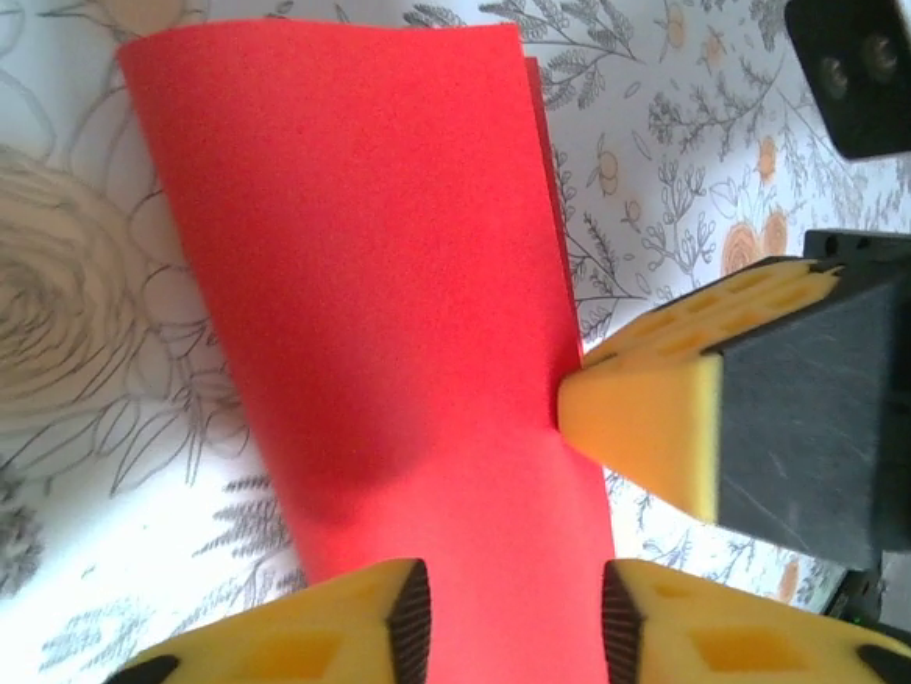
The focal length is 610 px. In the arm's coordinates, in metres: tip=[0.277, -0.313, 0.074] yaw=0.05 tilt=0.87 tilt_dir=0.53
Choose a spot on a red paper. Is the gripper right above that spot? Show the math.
Red paper: pixel (351, 171)
Where the gripper would land: (377, 528)
Offset right in the image ~ -0.007 m
Offset up in the image ~ 0.066 m
Image right, in the arm's axes = (cos(yaw), sin(yaw)) = (cos(0.05), sin(0.05)) = (0.999, 0.050)
Image up, in the arm's axes = (-sin(yaw), cos(yaw)) = (-0.050, 0.999)
Move = offset right * image right + offset up * image up = -0.007 * (0.999, 0.050) + 0.066 * (-0.050, 0.999) = (-0.010, 0.066) m
Goal = tip + move = (0.277, -0.313) + (-0.010, 0.066) = (0.267, -0.247) m
Length of the move = sqrt((-0.010)**2 + 0.066**2) = 0.067 m
Lined up (within 0.02 m)? 0.067 >= 0.02, so no
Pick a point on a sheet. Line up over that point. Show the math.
Sheet: pixel (144, 530)
Where the gripper would land: (377, 528)
Offset right in the image ~ -0.036 m
Offset up in the image ~ 0.004 m
Image right, in the arm's axes = (cos(yaw), sin(yaw)) = (cos(0.05), sin(0.05)) = (0.999, 0.050)
Image up, in the arm's axes = (-sin(yaw), cos(yaw)) = (-0.050, 0.999)
Move = offset right * image right + offset up * image up = -0.036 * (0.999, 0.050) + 0.004 * (-0.050, 0.999) = (-0.036, 0.002) m
Goal = tip + move = (0.277, -0.313) + (-0.036, 0.002) = (0.241, -0.311) m
Length of the move = sqrt((-0.036)**2 + 0.002**2) = 0.036 m
Already lined up (within 0.02 m)? 0.036 >= 0.02, so no
